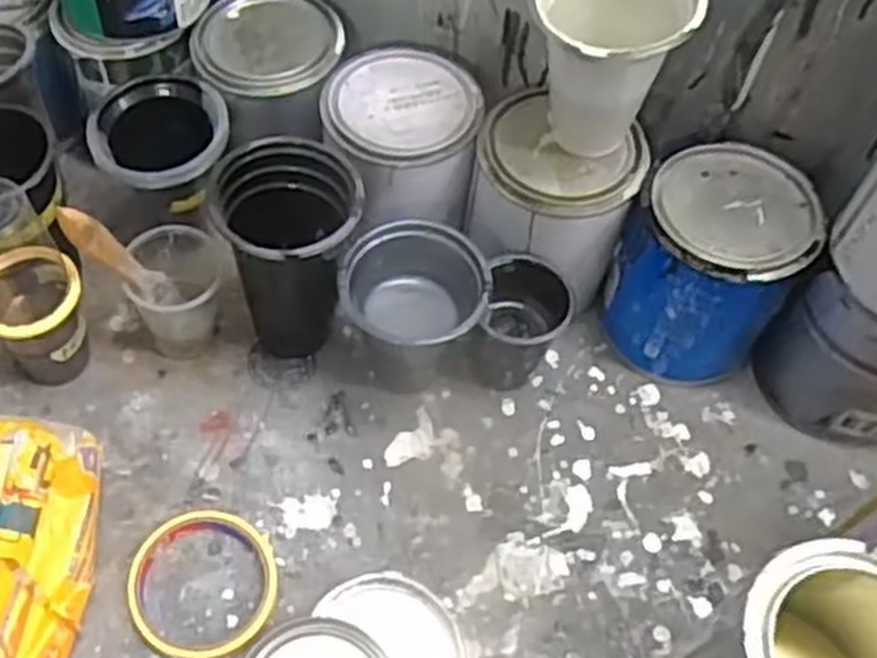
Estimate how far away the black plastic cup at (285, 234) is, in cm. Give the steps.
Endpoints: (285, 136), (285, 359)
Actual size ≈ 15.0 cm
Size in the image = 359 - 136 = 223 px
Focal length ≈ 940 px
Depth = focal length * actual size / size in the image = 940 * 15.0 / 223 = 63.2 cm
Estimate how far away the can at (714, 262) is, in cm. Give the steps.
Endpoints: (774, 155), (642, 373)
Actual size ≈ 17.1 cm
Size in the image = sqrt((774 - 642)^2 + (373 - 155)^2) = 255 px
Depth = focal length * actual size / size in the image = 940 * 17.1 / 255 = 63.0 cm
